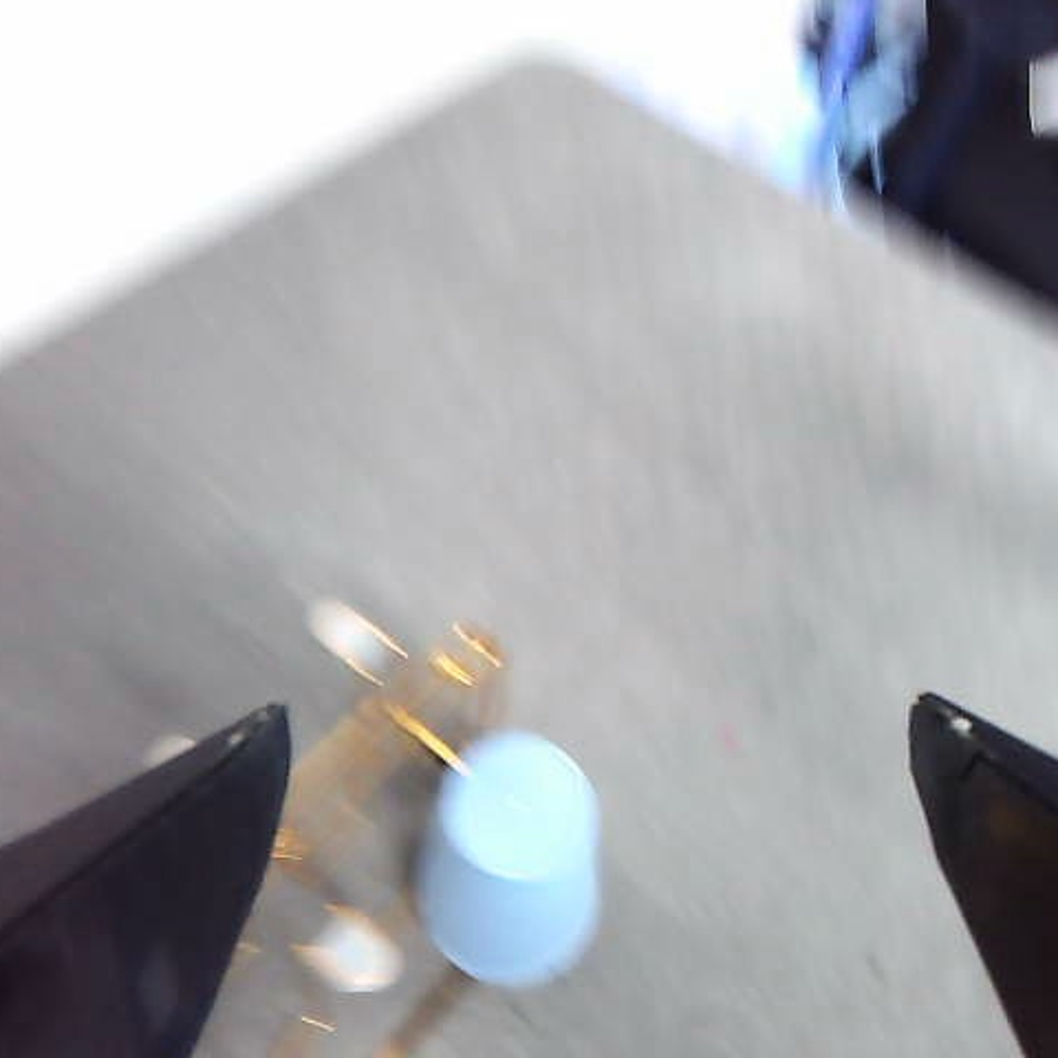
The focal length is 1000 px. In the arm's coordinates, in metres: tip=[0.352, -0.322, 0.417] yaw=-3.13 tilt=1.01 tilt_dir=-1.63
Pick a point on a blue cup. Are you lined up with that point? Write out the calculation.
Blue cup: pixel (508, 865)
Spot straight below the gripper: below the image
Offset right in the image ≈ -0.008 m
Offset up in the image ≈ 0.067 m
Image right, in the arm's axes = (cos(yaw), sin(yaw)) = (cos(-3.13), sin(-3.13)) = (-1.000, -0.012)
Image up, in the arm's axes = (-sin(yaw), cos(yaw)) = (0.012, -1.000)
Move = offset right × image right + offset up × image up = -0.008 × (-1.000, -0.012) + 0.067 × (0.012, -1.000) = (0.009, -0.067) m
Goal = tip + move = (0.352, -0.322) + (0.009, -0.067) = (0.361, -0.389) m
Distance to move = √(0.009² + (-0.067)²) = 0.068 m
Lined up (within 0.02 m)? 0.068 ≥ 0.02, so no
